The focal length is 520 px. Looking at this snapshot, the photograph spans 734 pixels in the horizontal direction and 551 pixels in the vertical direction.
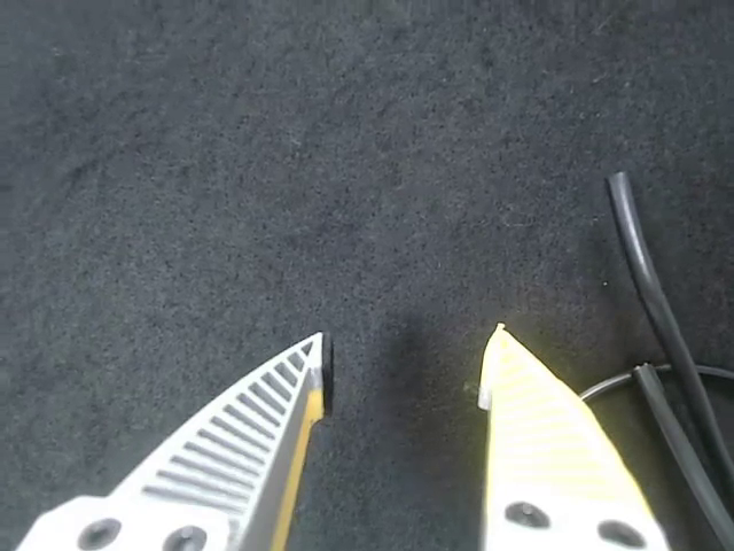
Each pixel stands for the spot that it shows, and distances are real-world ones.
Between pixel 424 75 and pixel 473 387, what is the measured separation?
0.093 meters

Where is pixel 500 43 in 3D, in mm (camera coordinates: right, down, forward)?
(43, -67, 154)

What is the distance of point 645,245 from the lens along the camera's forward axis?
0.483 ft

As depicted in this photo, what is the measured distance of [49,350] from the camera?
161 mm

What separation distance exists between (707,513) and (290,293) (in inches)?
5.06

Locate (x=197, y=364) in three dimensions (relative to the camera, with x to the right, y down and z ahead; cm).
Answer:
(-4.7, 2.9, 15.7)

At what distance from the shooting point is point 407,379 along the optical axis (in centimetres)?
15.1

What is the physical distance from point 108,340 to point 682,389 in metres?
0.166

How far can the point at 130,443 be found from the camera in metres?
0.157

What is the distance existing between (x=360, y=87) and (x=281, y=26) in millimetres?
32

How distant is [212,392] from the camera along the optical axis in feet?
0.512

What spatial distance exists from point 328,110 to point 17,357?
122 mm

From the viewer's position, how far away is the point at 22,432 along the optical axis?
160 millimetres

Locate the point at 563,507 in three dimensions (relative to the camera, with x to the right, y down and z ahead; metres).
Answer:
(0.030, 0.034, 0.075)

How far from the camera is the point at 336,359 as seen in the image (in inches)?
6.04

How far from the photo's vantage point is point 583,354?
0.147 meters

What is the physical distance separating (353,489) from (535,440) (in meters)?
0.076

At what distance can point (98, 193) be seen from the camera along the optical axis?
16.3 cm
